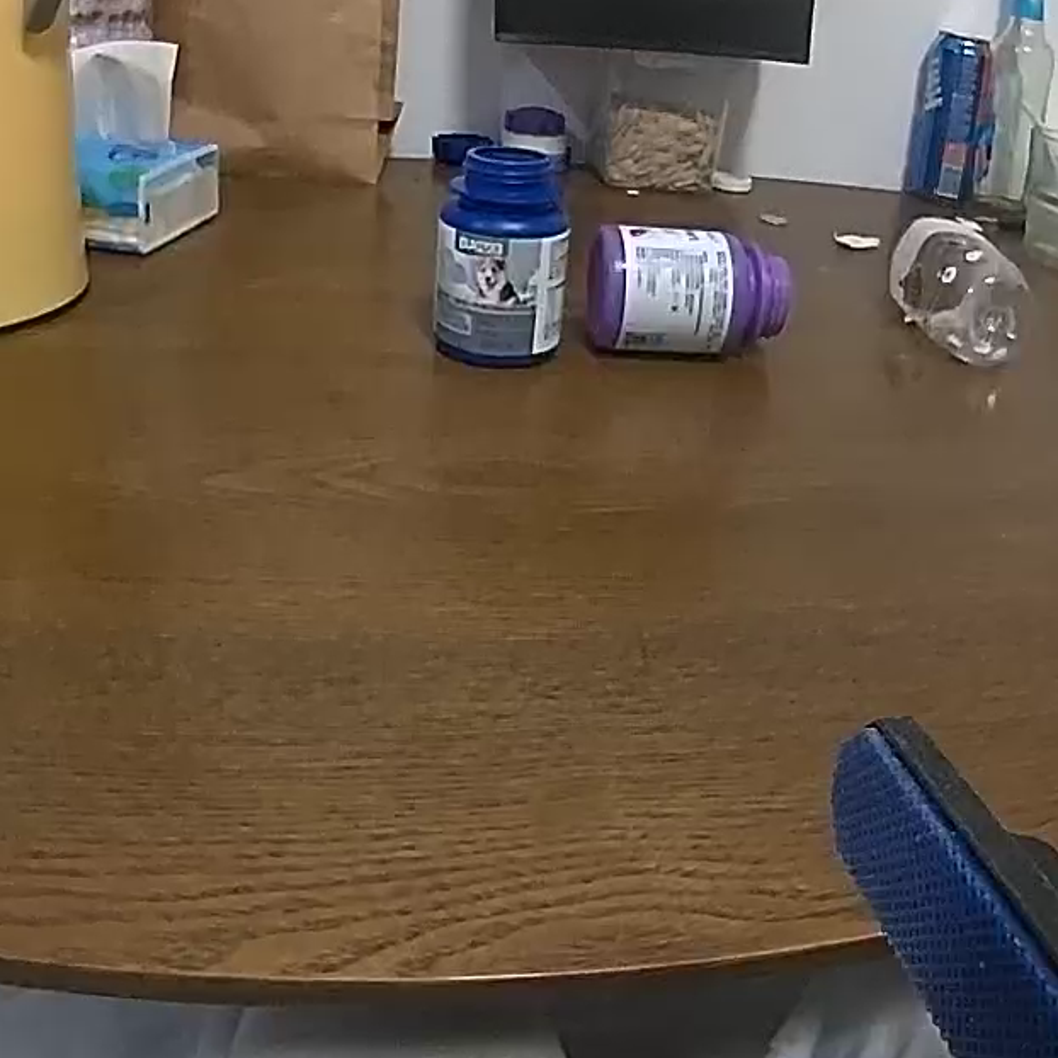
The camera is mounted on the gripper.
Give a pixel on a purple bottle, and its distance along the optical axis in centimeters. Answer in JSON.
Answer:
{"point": [686, 293], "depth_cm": 49}
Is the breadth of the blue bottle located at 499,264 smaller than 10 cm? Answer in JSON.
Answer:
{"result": true}
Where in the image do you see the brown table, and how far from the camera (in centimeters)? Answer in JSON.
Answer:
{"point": [397, 630], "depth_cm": 32}
